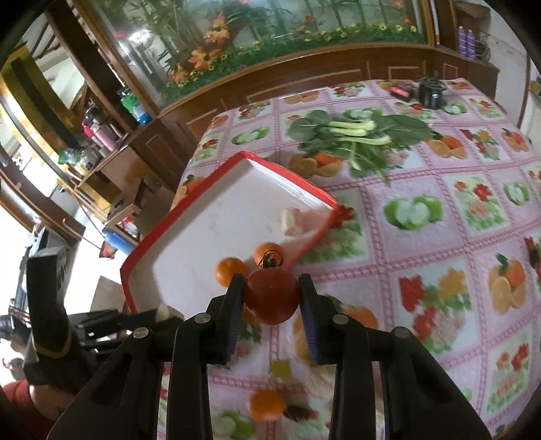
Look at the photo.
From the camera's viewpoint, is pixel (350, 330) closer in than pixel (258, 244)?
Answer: yes
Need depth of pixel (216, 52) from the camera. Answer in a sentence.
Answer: I'd say 0.803 m.
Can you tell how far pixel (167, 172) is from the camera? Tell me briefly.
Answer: Somewhere near 1.296 m.
